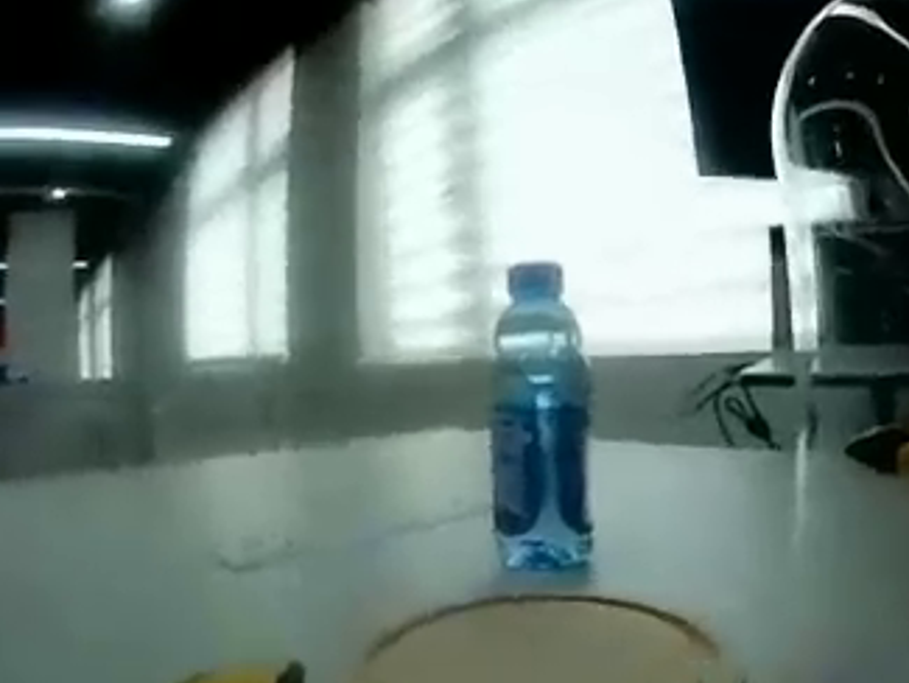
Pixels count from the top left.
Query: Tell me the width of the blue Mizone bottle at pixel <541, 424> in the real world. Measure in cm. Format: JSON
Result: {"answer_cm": 6.8}
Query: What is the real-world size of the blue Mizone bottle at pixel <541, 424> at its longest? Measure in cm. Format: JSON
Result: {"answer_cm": 21.5}
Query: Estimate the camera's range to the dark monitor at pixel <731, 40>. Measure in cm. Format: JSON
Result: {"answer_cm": 84.2}
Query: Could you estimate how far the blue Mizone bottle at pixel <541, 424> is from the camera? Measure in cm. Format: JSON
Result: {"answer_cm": 39.8}
